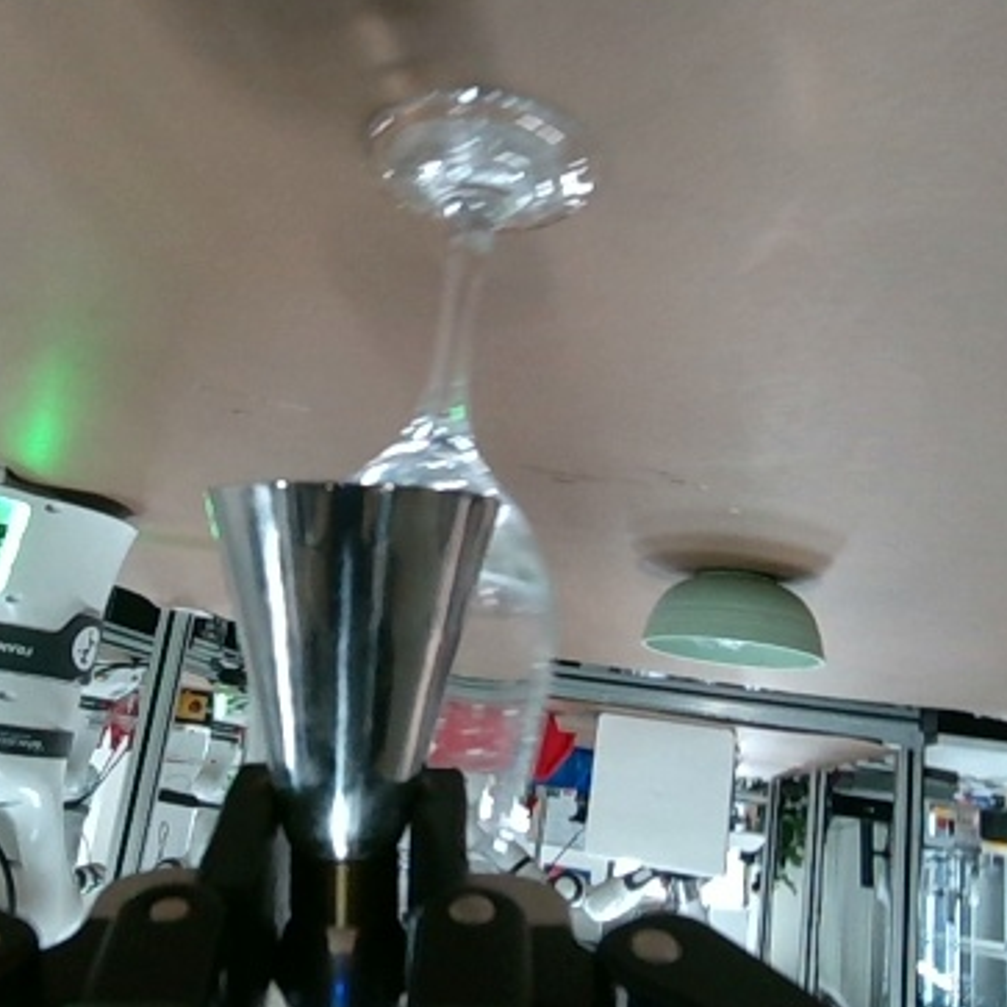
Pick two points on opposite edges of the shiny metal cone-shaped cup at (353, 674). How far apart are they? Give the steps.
Physical span ≈ 5.0 cm
Endpoints: (353, 486), (353, 858)
Apparent span = 858 - 486 = 372 px
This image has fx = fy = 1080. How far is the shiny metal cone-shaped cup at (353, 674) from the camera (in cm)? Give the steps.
Distance from the camera = focal length × physical span / apparent span = 1080 × 5.0 / 372 = 14.5 cm
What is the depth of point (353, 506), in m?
0.13
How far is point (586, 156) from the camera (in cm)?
30.5
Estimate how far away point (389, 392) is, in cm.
52.5
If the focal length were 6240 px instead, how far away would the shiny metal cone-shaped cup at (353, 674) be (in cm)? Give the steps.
Distance from the camera = focal length × physical span / apparent span = 6240 × 5.0 / 372 = 83.9 cm
